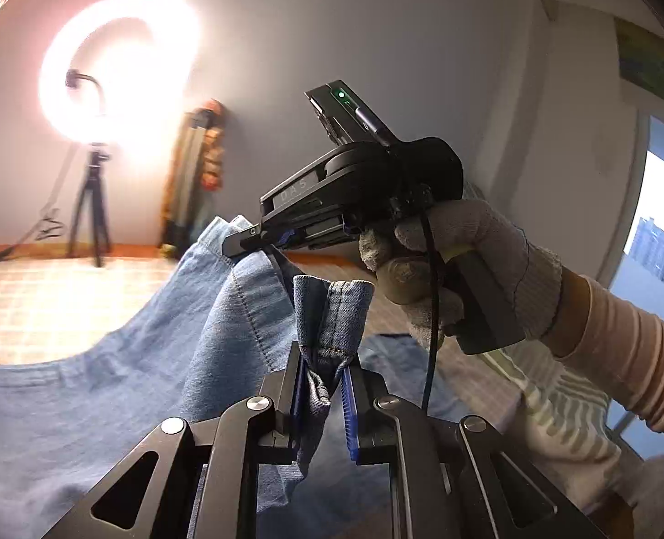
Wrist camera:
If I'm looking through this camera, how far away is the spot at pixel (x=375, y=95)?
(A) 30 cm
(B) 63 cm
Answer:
B
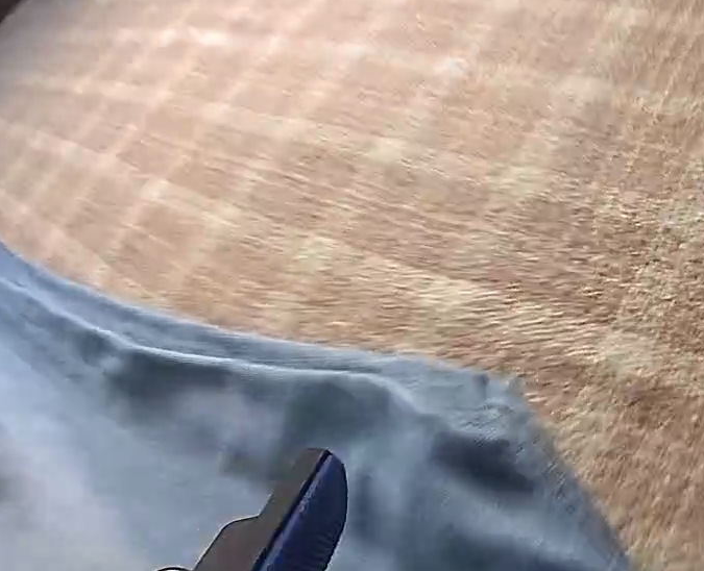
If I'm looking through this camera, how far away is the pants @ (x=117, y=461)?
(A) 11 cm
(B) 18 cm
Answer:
B
